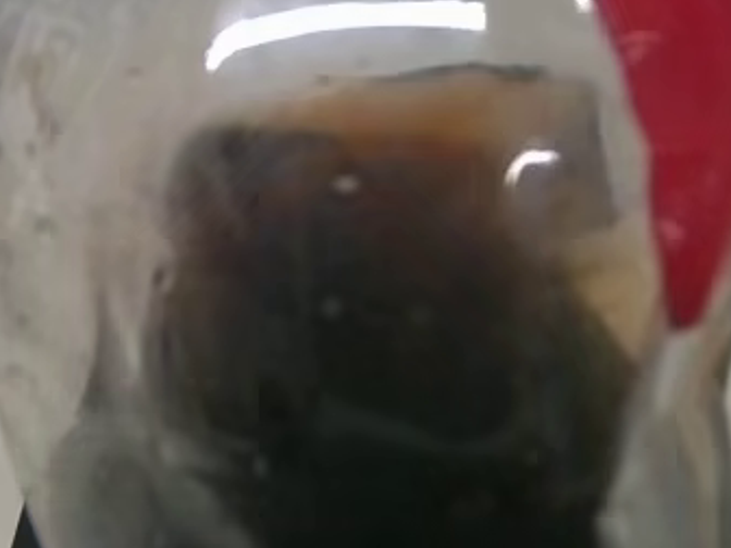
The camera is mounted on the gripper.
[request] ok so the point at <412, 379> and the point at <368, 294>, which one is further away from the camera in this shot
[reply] the point at <368, 294>
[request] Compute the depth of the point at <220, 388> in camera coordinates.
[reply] 9.0 centimetres
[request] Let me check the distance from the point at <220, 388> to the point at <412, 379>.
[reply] 2.0 centimetres
